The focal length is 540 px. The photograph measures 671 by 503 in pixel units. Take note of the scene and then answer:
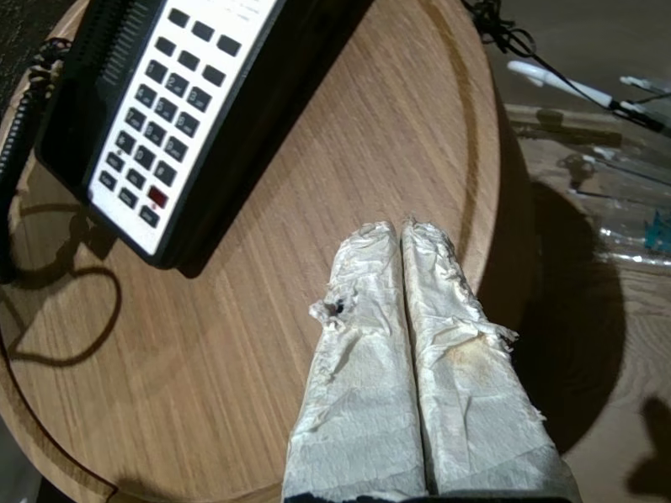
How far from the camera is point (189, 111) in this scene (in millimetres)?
300

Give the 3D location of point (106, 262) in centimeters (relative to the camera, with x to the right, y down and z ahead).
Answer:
(-15.6, 0.8, 37.4)

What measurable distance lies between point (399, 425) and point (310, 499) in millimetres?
16

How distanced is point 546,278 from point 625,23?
394 millimetres

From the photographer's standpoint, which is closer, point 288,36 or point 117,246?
point 288,36

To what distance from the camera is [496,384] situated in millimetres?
80

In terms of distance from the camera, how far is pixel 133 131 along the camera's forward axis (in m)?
0.323

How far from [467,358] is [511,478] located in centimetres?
2.0

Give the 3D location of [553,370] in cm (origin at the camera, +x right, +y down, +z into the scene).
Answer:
(32.1, 17.6, 78.3)

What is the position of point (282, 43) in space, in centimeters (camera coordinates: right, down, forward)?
(-2.8, -10.8, 28.5)

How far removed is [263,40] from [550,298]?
654 mm

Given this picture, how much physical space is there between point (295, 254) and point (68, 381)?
19.4 centimetres

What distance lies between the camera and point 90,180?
0.343 m

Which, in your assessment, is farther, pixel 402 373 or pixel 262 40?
pixel 262 40

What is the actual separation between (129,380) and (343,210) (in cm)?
17.9

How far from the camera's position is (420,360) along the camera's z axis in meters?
0.086

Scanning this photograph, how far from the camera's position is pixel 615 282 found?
0.756 m

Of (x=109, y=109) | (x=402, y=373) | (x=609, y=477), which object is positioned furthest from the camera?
(x=609, y=477)

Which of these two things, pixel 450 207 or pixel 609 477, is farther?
pixel 609 477

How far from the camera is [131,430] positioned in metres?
0.338

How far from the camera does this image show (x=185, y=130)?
0.301 metres

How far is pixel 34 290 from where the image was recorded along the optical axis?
1.320 ft

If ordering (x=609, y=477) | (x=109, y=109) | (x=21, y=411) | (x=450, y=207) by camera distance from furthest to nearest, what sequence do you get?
(x=609, y=477)
(x=21, y=411)
(x=109, y=109)
(x=450, y=207)
